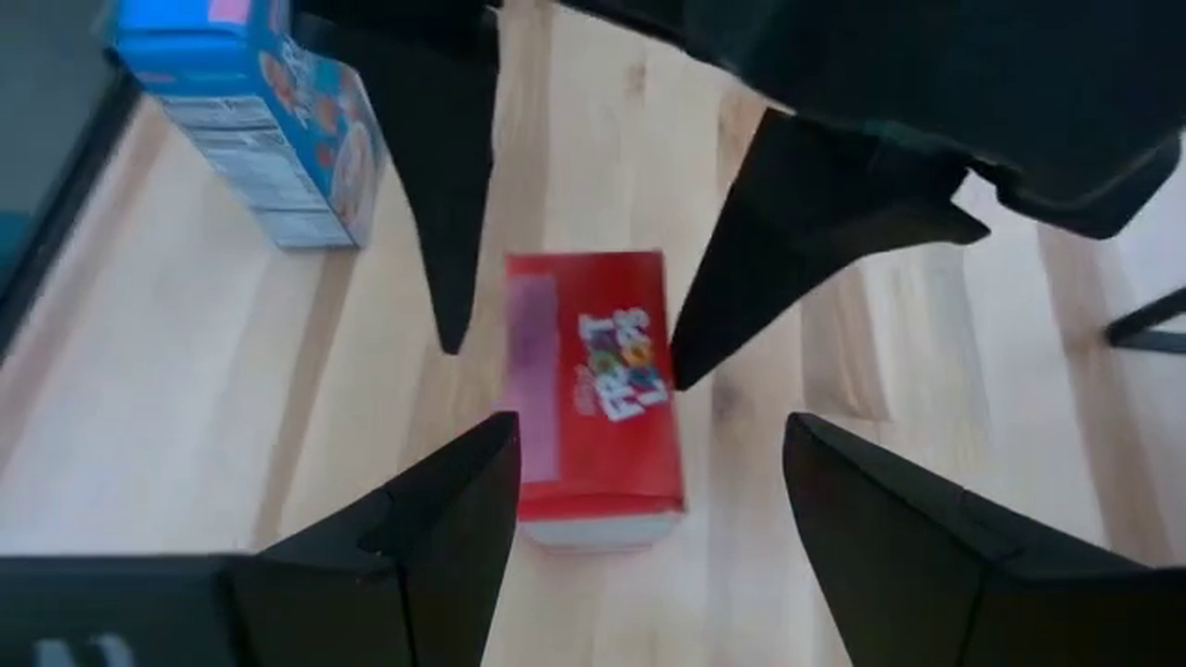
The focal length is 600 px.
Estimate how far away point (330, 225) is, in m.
0.280
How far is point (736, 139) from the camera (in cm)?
34.3
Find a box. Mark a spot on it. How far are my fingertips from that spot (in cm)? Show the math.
Where the fingertips would meet: at (660, 440), depth ~ 10.9 cm
Box: at (590, 395), depth ~ 15.0 cm
Forward = object depth - fingertip depth = 15.0 - 10.9 = 4.1 cm
Right of the fingertips ~ -1.4 cm
Down from the fingertips ~ -0.4 cm
Distance = sqrt(forward**2 + right**2 + down**2) = sqrt(4.1**2 + (-1.4)**2 + (-0.4)**2) = 4.4 cm
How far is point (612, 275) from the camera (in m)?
0.165
